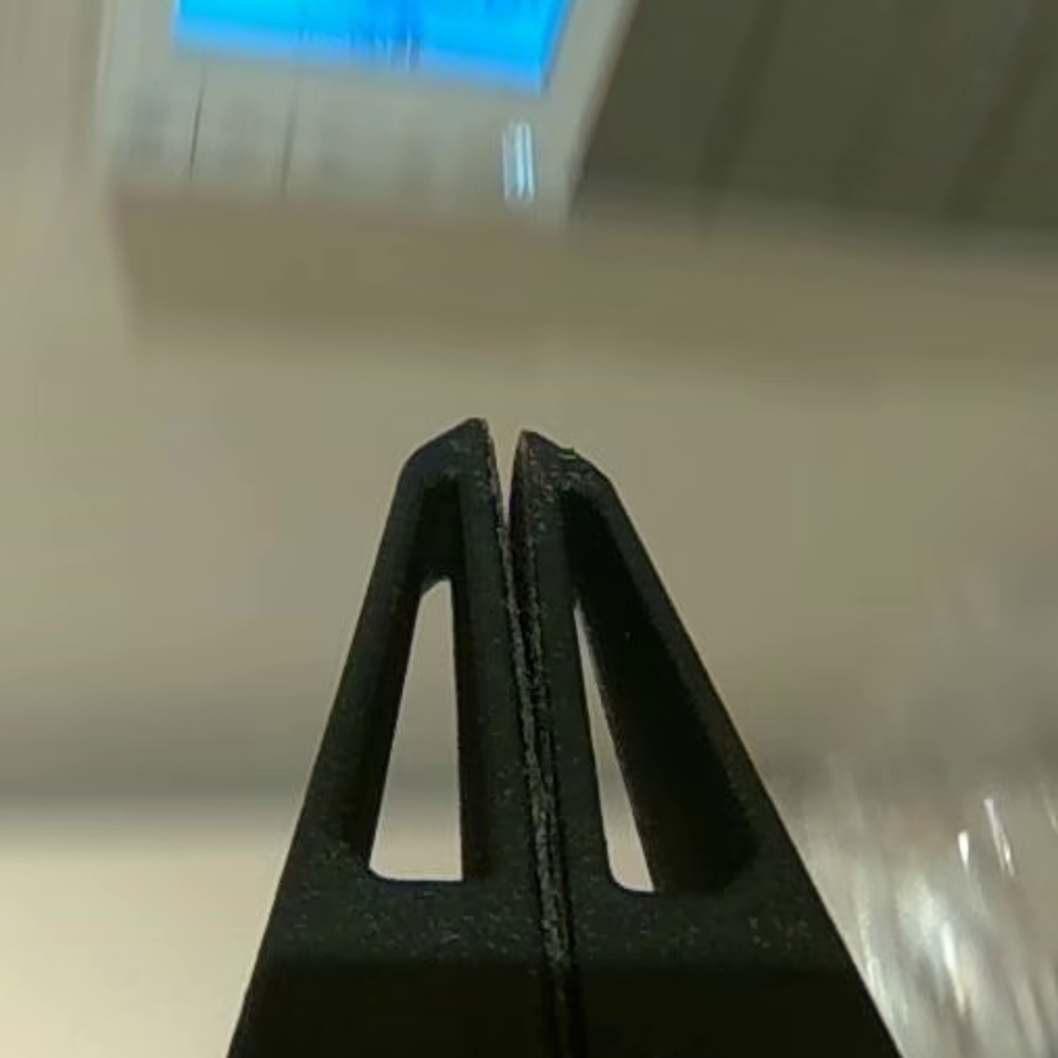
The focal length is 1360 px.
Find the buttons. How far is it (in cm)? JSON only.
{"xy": [305, 142], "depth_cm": 25.1}
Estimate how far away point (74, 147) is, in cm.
26.2
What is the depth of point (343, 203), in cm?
28.3
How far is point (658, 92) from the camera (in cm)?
26.1
